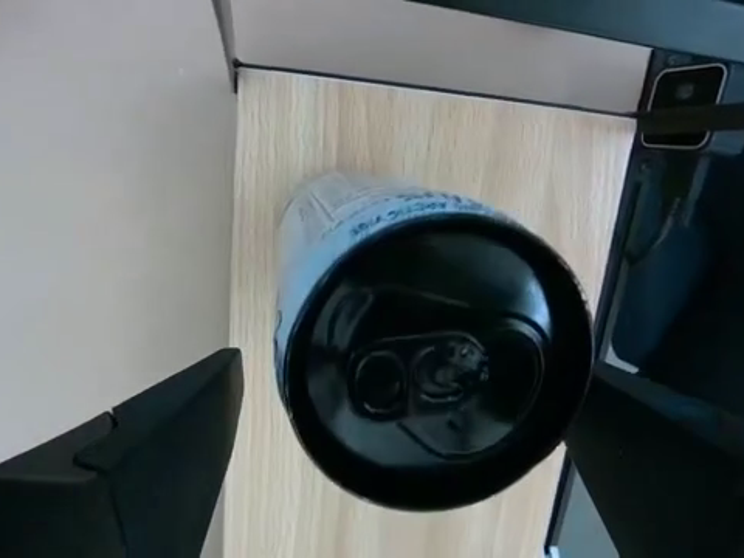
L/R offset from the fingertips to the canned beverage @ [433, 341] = 5 mm right.
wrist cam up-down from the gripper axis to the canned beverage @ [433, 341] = 13 mm up.
